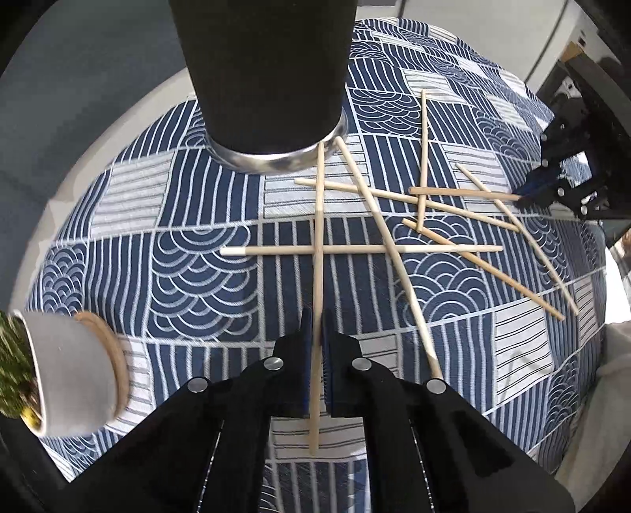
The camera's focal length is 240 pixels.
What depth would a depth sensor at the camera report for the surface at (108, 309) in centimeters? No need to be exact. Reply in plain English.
The surface at (108, 309) is at a depth of 12 cm.
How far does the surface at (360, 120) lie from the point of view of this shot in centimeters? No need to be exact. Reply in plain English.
As far as I can tell, the surface at (360, 120) is 18 cm from the camera.
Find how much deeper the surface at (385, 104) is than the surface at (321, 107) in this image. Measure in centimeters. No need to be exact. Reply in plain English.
The camera's distance to the surface at (385, 104) is greater than its distance to the surface at (321, 107) by 6 cm.
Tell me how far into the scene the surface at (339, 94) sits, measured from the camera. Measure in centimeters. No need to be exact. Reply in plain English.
The camera sees the surface at (339, 94) at a depth of 13 cm.
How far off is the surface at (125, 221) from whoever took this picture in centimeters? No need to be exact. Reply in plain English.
From the lens, the surface at (125, 221) is about 14 cm away.
